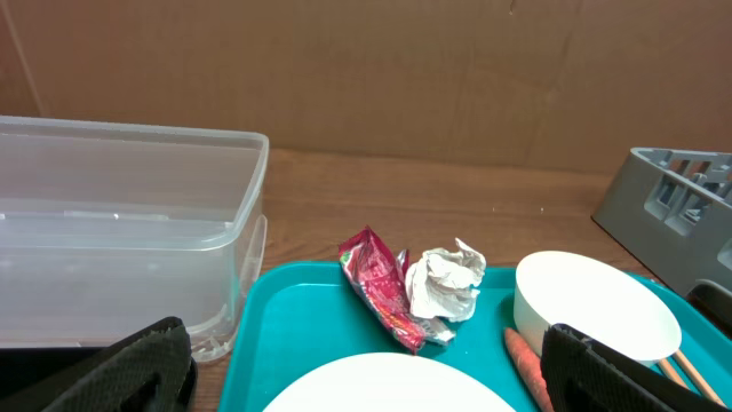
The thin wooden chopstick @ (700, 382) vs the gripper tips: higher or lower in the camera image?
Lower
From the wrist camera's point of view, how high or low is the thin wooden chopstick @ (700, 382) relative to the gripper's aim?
Down by 17.3 centimeters
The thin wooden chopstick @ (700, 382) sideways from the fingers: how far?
Right by 25.6 centimeters
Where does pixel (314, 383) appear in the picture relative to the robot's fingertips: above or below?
Below
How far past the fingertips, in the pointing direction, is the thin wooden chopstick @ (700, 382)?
12.5 centimeters
